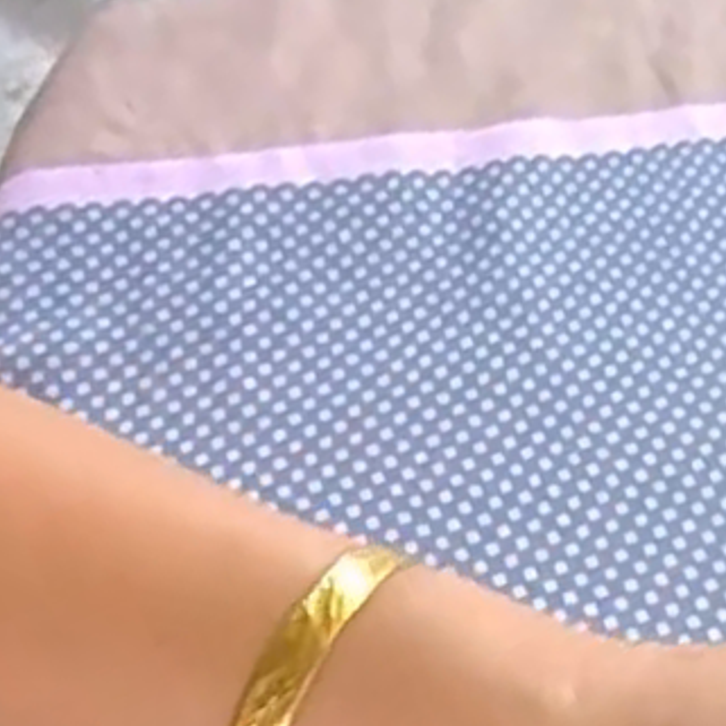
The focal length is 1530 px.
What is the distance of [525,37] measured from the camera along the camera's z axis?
0.430 m

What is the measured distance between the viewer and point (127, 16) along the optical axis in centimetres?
43.6

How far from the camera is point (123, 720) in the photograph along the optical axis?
0.244m

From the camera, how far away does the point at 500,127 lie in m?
0.410

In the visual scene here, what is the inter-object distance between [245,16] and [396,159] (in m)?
0.069

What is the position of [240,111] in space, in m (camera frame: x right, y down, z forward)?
(-0.031, -0.065, 0.409)

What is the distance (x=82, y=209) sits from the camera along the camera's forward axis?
15.15 inches

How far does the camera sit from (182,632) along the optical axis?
23.5 cm

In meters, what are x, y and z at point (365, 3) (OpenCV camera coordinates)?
(0.001, -0.099, 0.438)

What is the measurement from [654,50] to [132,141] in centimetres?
14.7

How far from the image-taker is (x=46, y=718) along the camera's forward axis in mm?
247

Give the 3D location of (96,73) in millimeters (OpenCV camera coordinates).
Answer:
(-70, -76, 418)

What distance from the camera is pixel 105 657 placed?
238 millimetres

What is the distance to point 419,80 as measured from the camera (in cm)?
42.0

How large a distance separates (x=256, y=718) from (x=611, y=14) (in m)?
0.275
